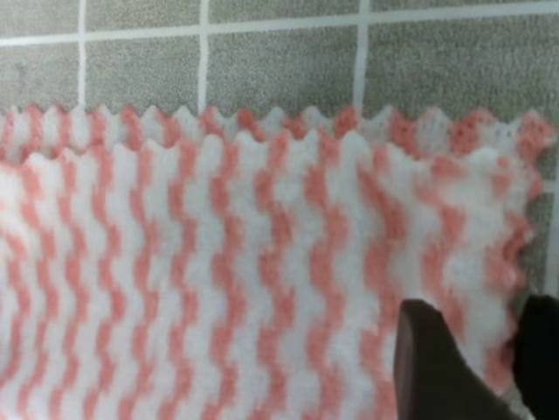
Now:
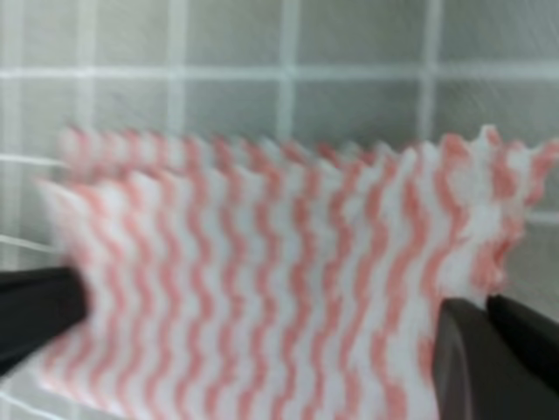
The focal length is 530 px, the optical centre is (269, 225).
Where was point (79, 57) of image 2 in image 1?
out of view
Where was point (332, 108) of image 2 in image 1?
[256, 69]
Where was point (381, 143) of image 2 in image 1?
[310, 109]
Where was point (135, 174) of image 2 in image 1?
[34, 154]
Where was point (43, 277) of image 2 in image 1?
out of view
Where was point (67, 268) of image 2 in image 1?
out of view
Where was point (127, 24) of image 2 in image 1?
out of view
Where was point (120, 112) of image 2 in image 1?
[22, 85]
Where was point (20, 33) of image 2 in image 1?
out of view
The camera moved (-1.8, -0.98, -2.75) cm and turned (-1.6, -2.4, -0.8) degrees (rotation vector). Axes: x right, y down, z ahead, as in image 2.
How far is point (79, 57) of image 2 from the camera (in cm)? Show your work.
Same point in image 1: out of view, so can't triangulate
Depth ≈ 23.3 cm
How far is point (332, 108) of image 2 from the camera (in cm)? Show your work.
Same point in image 1: (256, 69)
Lens distortion: small
Without the rotation = (256, 69) rotated by (1.6, 2.4, 0.8) degrees = (280, 53)
Disparity in y = 53 - 108 = -55 px
Pixels from centre = 53 - 225 = -172 px
Depth = (focal length * move down - pixels from centre * move ahead) / disparity = (530 * (-0.98) - (-172) * (-2.75)) / (-55) = (-519.4 - 473) / (-55) = -992.4 / (-55) = 18.0 cm
